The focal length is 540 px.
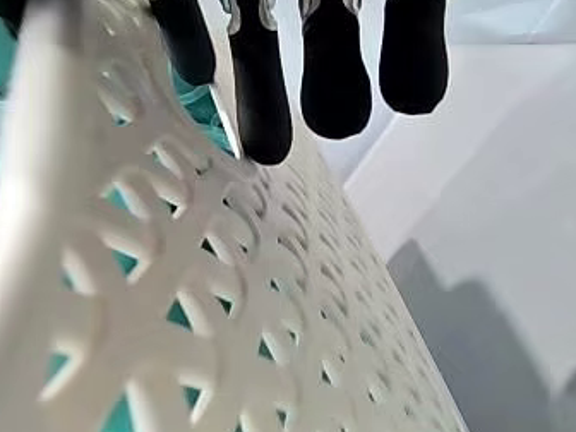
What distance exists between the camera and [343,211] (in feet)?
0.568

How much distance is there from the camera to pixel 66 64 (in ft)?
0.209

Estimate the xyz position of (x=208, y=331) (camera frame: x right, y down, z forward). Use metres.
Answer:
(-0.010, 0.014, 0.068)

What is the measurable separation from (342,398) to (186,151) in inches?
1.98

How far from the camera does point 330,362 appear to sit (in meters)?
0.097

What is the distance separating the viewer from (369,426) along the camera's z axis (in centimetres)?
10.1

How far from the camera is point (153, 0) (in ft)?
0.344

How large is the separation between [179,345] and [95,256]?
0.015 meters

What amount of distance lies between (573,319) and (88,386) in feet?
0.619

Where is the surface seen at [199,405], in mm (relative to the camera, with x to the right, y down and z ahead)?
(-10, 23, 66)

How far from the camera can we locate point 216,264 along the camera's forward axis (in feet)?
0.250

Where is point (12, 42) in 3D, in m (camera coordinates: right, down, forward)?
(-0.037, -0.024, 0.075)

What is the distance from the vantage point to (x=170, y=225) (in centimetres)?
6.9

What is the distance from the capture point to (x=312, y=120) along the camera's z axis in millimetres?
107

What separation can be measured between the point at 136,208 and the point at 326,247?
0.074 metres

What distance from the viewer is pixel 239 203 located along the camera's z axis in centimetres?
9.4
